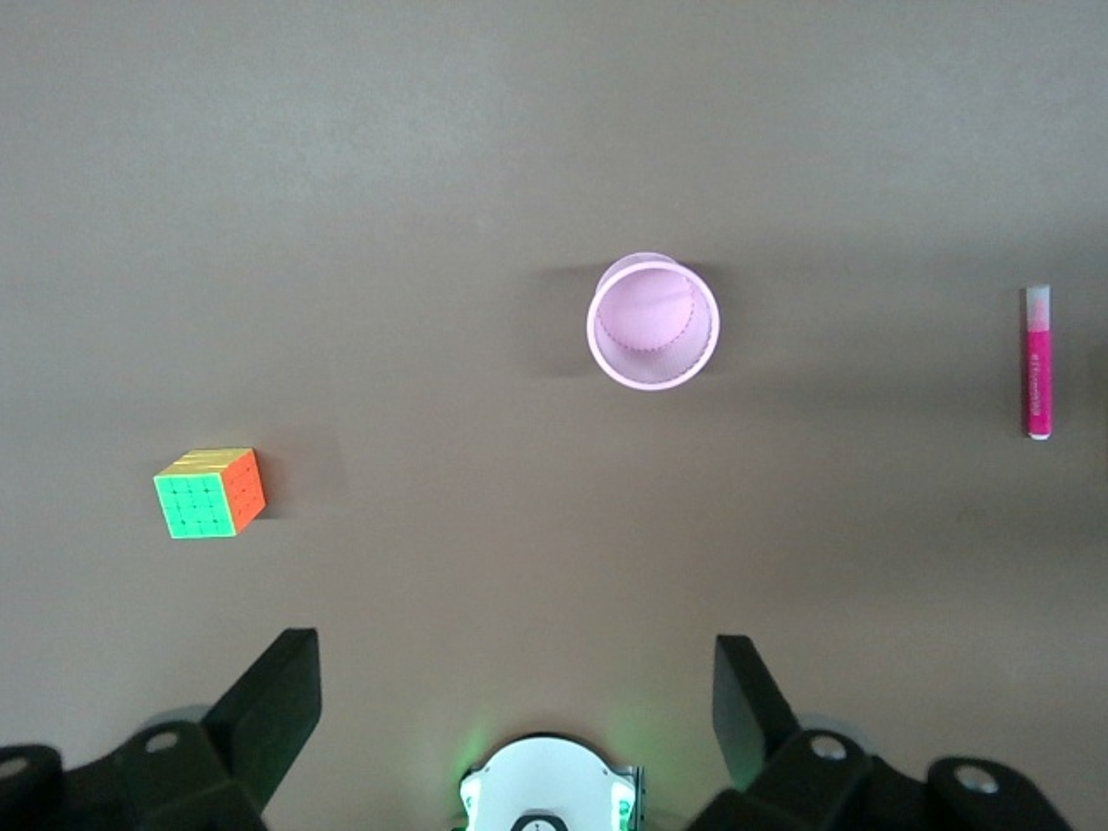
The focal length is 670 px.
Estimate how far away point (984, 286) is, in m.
0.536
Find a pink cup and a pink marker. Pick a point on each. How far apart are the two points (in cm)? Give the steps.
Pink cup: at (651, 312), depth ≈ 54.8 cm
Pink marker: at (1041, 405), depth ≈ 55.6 cm
Difference in the image plane ≈ 33.7 cm
Depth difference = 55.6 - 54.8 = 0.8 cm
Total distance = √(difference in the image plane² + depth difference²) = √(33.7² + 0.8²) = 33.7 cm
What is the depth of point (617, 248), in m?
0.538
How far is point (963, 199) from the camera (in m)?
0.514
